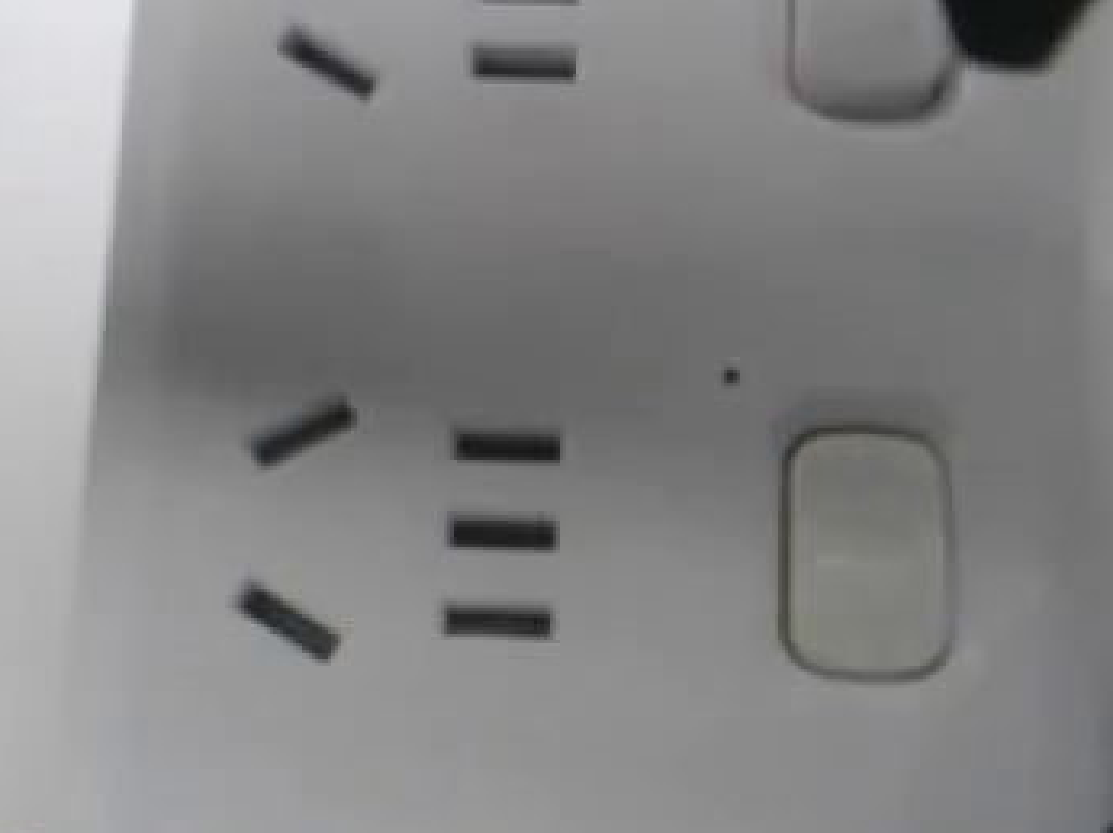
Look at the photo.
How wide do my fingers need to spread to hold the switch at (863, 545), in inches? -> About 0.4 inches.
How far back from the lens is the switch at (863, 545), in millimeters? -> About 103 millimeters.
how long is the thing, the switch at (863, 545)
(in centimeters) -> About 1.6 centimeters.
